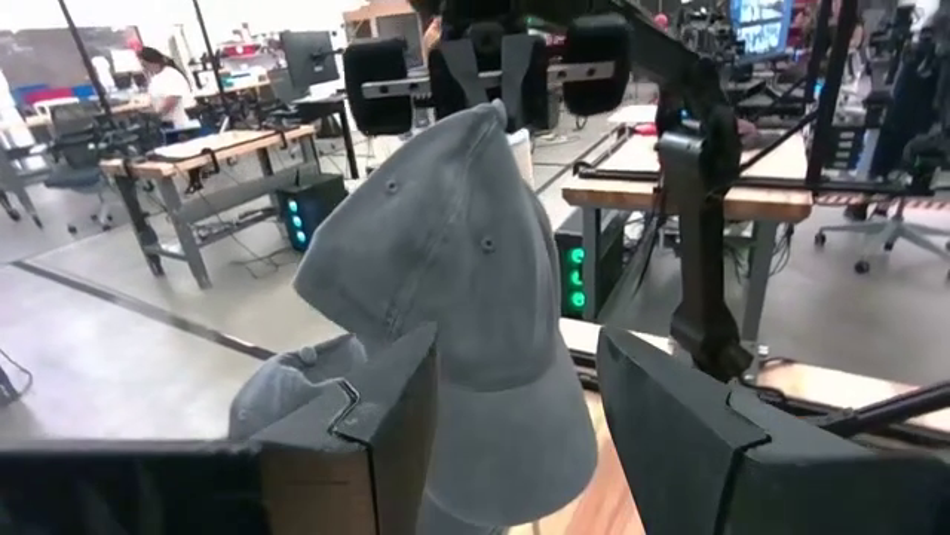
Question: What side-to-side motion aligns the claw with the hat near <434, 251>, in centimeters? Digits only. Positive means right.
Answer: -3.2

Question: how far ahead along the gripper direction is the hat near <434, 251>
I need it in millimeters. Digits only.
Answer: 123

